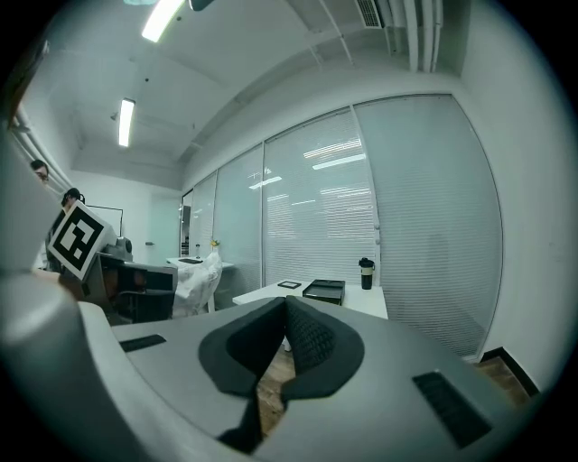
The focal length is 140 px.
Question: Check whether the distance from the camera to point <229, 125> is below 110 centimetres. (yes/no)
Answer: No.

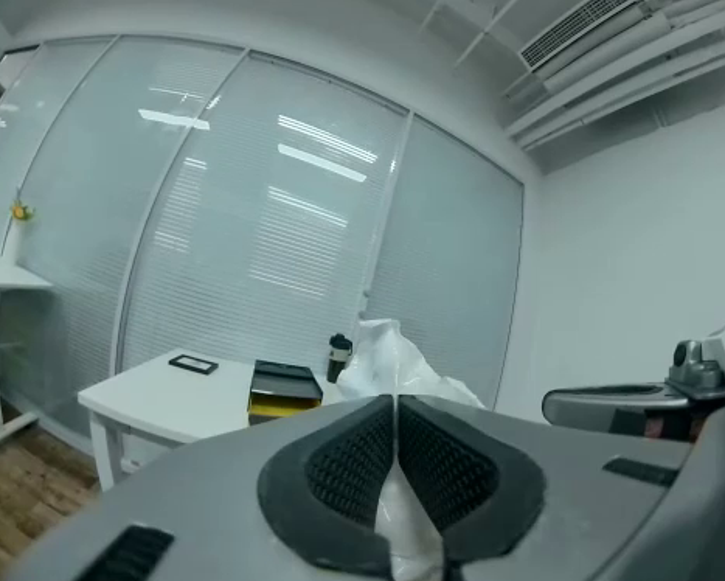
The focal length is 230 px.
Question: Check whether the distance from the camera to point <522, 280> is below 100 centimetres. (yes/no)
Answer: No.

